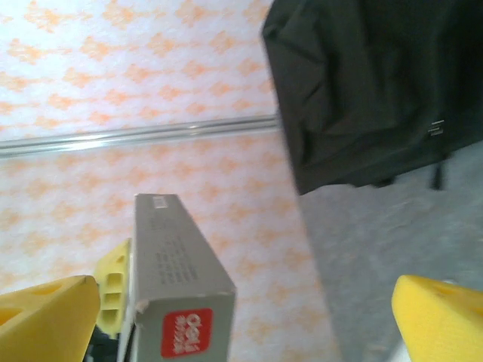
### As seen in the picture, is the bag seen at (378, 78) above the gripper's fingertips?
Yes.

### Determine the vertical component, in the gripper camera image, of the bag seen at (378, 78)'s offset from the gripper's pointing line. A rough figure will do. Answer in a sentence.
Move 4 cm up.

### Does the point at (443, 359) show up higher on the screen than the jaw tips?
No.

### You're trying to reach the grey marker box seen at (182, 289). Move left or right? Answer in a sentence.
I'm going with left.

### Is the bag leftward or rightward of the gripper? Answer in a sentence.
I'm going with right.

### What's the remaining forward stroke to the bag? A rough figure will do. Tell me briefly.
20 cm from the fingertips.

